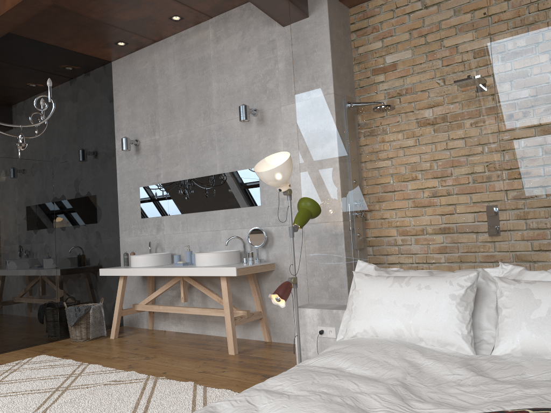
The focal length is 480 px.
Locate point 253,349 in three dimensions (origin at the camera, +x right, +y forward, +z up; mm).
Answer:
(-202, 4322, -1294)

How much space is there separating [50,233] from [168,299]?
149 cm

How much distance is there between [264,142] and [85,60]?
109 inches

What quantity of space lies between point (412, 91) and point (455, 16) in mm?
505

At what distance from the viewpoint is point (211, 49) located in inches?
200

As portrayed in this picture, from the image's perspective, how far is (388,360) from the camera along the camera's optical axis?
221 cm

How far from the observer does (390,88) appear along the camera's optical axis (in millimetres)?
3214

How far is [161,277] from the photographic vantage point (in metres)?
5.53

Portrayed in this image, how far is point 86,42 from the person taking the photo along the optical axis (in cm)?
550

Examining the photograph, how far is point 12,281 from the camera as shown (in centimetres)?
493

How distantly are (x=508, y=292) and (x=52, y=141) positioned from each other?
16.2 feet

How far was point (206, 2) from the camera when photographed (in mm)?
4735

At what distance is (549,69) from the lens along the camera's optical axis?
2.66 m

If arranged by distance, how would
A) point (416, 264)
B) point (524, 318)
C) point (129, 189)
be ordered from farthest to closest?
1. point (129, 189)
2. point (416, 264)
3. point (524, 318)

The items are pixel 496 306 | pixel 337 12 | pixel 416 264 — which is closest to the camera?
pixel 496 306

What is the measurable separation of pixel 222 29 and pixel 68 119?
213cm

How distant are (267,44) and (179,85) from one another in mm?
1259

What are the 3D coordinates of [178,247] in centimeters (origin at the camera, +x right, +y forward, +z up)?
(-109, 536, -46)

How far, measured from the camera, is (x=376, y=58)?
328 centimetres

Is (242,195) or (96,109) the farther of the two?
(96,109)

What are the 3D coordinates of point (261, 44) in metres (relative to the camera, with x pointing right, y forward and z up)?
(-0.13, 4.68, 1.59)

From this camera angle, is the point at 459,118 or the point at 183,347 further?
the point at 183,347
